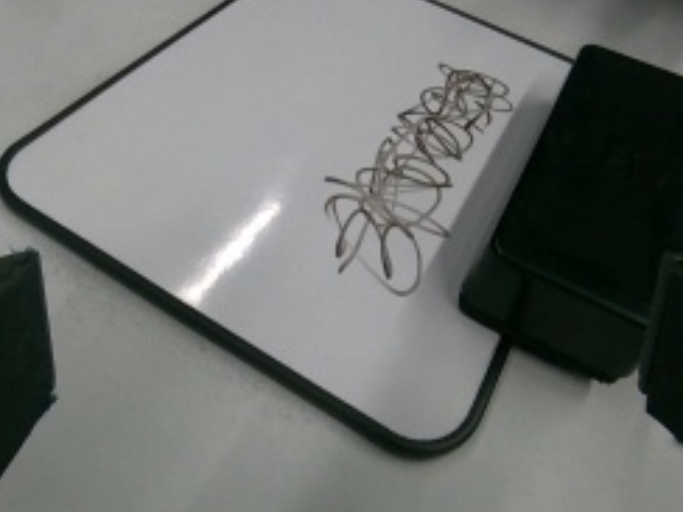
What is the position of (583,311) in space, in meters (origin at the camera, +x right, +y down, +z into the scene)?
(0.061, 0.014, 0.159)

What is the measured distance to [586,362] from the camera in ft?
0.561

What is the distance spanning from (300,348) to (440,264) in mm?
55

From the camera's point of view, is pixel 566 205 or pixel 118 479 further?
pixel 566 205

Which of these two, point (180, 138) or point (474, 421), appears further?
point (180, 138)

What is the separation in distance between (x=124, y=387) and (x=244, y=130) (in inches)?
3.98

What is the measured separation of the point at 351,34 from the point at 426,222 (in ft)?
0.349

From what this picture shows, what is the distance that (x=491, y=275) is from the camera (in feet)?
0.544

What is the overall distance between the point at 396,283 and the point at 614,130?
88mm

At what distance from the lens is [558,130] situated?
19.6cm

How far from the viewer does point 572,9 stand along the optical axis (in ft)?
1.051

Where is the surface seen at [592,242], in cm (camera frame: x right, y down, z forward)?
(6.6, -0.4, 16.7)

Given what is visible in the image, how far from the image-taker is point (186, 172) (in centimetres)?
19.4

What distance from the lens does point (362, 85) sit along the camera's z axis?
24.0cm

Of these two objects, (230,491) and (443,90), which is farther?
(443,90)

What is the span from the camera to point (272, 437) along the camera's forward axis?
15.1cm

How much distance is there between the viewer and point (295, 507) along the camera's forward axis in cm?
14.3

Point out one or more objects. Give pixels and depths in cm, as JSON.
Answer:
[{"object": "eraser", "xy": [600, 197], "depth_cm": 17.9}, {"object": "scribble", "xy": [412, 177], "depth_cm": 21.2}]
